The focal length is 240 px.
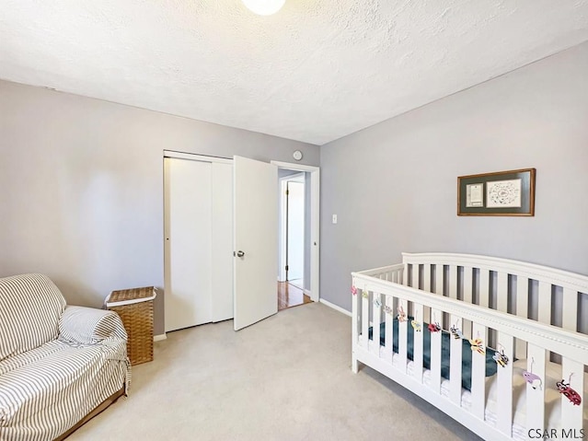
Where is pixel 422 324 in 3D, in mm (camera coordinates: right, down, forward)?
(808, 653, 1520)

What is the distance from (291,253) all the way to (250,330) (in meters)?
2.19

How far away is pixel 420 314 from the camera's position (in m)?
1.52

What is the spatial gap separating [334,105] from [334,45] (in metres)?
0.80

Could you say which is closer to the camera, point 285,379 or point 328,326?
point 285,379

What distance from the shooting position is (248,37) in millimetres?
1389

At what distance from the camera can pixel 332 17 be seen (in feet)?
4.09

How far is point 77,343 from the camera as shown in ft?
5.47

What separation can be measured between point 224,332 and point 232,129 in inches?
90.5

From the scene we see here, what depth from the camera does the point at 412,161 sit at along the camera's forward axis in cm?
236

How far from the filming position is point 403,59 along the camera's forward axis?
1576 mm

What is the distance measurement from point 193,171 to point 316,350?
7.37 feet

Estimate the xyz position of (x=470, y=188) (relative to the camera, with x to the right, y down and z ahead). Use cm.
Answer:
(141, -26, 194)

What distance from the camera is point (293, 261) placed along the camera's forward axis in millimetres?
4777

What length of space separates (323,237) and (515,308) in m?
2.19

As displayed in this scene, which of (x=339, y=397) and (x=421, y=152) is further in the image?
(x=421, y=152)

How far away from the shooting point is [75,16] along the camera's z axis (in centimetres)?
124

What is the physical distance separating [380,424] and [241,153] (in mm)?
2760

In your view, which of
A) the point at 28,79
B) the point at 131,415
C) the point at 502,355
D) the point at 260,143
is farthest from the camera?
the point at 260,143

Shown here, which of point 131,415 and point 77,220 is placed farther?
point 77,220

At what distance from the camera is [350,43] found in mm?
1440

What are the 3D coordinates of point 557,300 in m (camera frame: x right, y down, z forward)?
(1.66, 0.51, 1.53)

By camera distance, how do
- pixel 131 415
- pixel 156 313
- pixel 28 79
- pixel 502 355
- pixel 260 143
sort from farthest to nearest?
pixel 260 143
pixel 156 313
pixel 28 79
pixel 131 415
pixel 502 355
